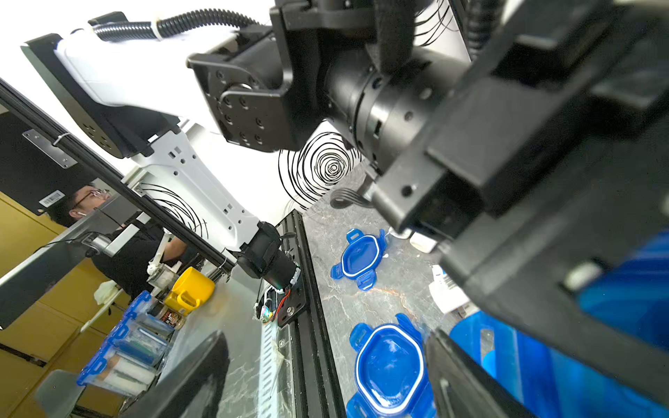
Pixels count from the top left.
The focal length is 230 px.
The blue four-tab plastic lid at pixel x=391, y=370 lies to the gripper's right.
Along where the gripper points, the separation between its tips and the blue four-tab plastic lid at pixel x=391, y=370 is 9.4cm.
